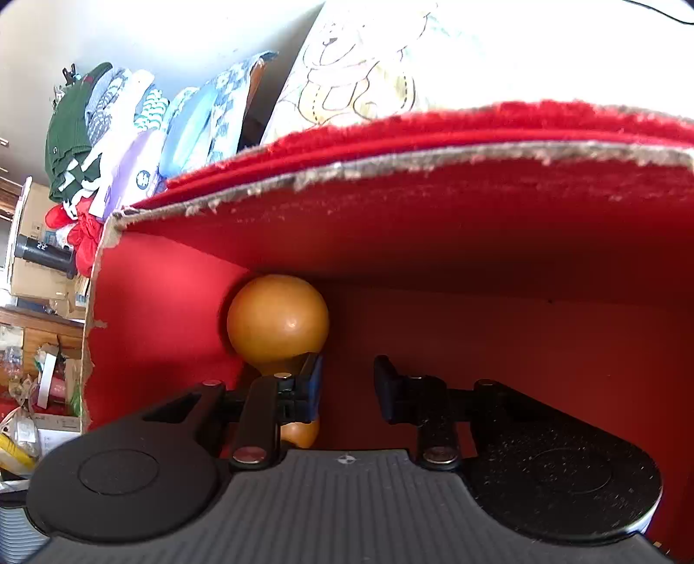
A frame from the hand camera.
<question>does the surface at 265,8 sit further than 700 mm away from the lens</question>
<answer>Nope</answer>
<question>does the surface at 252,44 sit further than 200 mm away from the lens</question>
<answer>Yep</answer>
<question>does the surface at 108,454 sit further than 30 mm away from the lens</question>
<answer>Yep</answer>
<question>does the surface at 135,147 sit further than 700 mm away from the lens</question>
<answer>Nope</answer>
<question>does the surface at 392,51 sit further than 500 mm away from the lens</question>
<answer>Nope</answer>
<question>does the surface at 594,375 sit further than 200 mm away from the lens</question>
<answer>Nope</answer>
